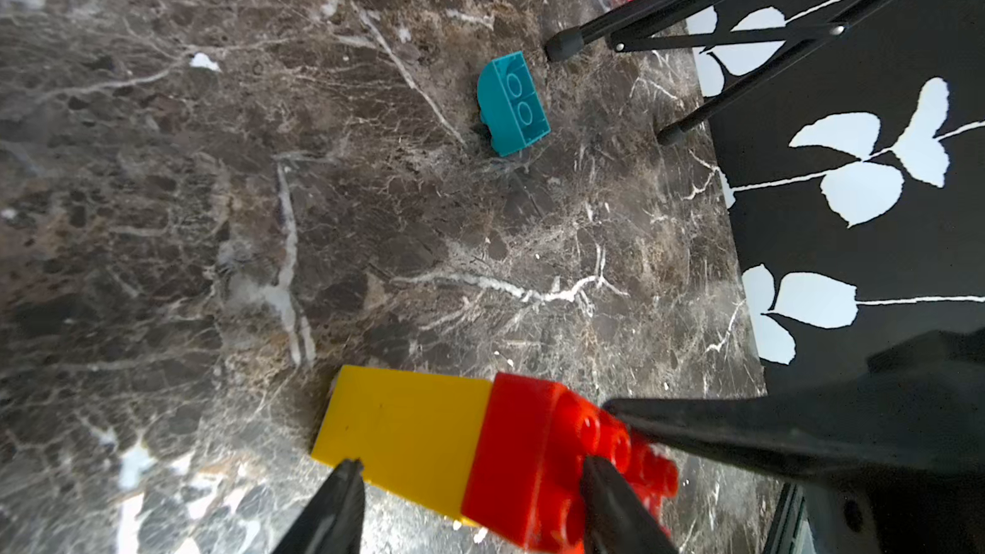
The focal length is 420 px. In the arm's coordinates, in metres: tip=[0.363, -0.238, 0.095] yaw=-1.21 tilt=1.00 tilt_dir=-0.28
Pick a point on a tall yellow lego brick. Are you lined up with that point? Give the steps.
Tall yellow lego brick: pixel (400, 421)
Going straight down, the gripper lands at: (336, 441)
Error right in the picture ~ 0.008 m
Error up in the picture ~ 0.007 m
Picture right, in the arm's axes = (cos(yaw), sin(yaw)) = (cos(-1.21), sin(-1.21)) = (0.353, -0.936)
Picture up, in the arm's axes = (-sin(yaw), cos(yaw)) = (0.936, 0.353)
Move = error right * picture right + error up * picture up = 0.008 * (0.353, -0.936) + 0.007 * (0.936, 0.353) = (0.009, -0.005) m
New position = tip + move = (0.363, -0.238) + (0.009, -0.005) = (0.372, -0.243) m
Distance to move = sqrt(0.009**2 + (-0.005)**2) = 0.010 m
Lined up (within 0.02 m)? 0.010 < 0.02, so yes
